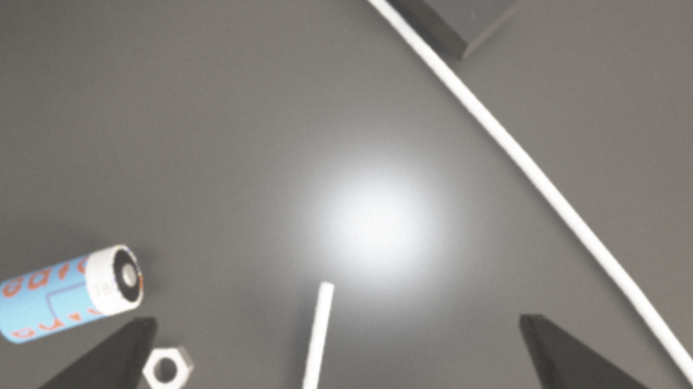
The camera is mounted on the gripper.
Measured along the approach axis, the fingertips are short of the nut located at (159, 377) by 39 mm.
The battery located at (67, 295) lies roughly 120 mm from the fingertips.
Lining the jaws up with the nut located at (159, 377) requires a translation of 72 mm to the left and 78 mm down.
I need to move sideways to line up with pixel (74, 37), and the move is 122 mm to the left.
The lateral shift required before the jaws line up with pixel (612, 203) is 114 mm to the right.
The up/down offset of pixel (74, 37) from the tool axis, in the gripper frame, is 33 mm up.
